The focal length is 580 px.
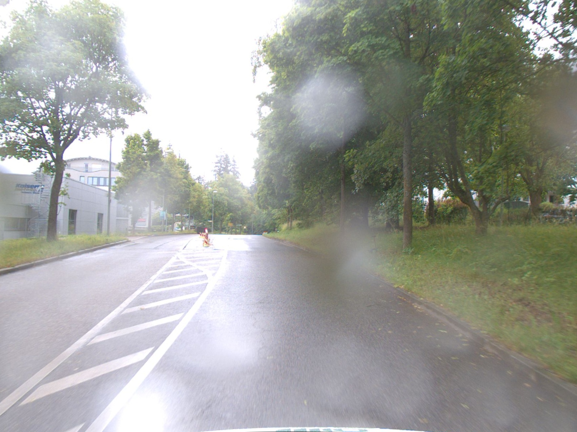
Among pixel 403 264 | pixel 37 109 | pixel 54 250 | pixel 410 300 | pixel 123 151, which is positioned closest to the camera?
pixel 410 300

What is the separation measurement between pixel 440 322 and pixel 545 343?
2.30 metres

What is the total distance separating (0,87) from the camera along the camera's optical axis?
22.1 m

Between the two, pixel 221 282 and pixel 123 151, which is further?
pixel 123 151

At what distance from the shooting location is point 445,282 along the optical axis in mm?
11497

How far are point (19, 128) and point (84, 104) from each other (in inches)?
120

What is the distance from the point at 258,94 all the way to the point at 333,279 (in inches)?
658

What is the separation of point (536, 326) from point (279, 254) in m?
16.0

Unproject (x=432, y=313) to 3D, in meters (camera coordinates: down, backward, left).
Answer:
(1.44, -9.05, -2.25)

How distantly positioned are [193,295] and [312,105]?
11.6 m

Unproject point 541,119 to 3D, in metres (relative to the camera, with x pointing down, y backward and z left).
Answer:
(-2.67, -16.86, -7.34)

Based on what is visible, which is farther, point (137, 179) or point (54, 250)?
point (137, 179)

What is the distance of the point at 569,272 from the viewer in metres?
10.7

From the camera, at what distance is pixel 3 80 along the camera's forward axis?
24654 millimetres

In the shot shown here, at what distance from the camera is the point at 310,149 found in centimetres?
3032

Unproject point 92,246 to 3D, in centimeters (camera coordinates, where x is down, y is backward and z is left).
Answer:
(123, -2465, 827)

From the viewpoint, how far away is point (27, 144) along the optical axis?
24.0 m

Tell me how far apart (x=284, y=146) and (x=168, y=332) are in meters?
21.7

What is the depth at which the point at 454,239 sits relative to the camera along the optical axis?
57.4ft

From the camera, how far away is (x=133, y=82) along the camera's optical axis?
75.6 feet

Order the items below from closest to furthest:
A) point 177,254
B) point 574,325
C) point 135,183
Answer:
point 574,325 → point 177,254 → point 135,183

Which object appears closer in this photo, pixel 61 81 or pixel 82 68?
pixel 82 68

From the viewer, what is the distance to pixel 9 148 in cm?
2561
